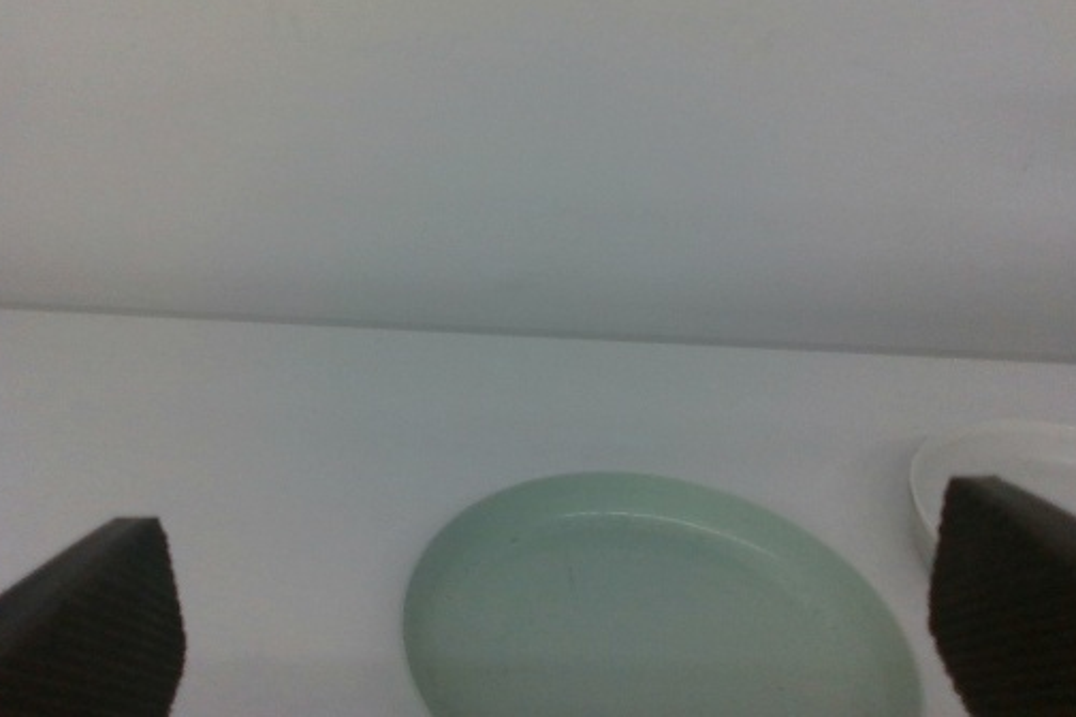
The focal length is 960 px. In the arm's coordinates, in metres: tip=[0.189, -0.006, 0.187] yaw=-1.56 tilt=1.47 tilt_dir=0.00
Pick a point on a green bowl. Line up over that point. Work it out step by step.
Green bowl: at (660, 602)
Spot straight below the gripper: below the picture
Gap right in the picture ≈ 0.075 m
Gap up in the picture ≈ 0.196 m
Picture right, in the arm's axes = (cos(yaw), sin(yaw)) = (cos(-1.56), sin(-1.56)) = (0.011, -1.000)
Picture up, in the arm's axes = (-sin(yaw), cos(yaw)) = (1.000, 0.011)
Move = gap right × picture right + gap up × picture up = 0.075 × (0.011, -1.000) + 0.196 × (1.000, 0.011) = (0.197, -0.073) m
Target = tip + move = (0.189, -0.006) + (0.197, -0.073) = (0.386, -0.079) m
Length of the move = √(0.197² + (-0.073)²) = 0.210 m
Lined up before moving (within 0.02 m)? 0.210 ≥ 0.02, so no
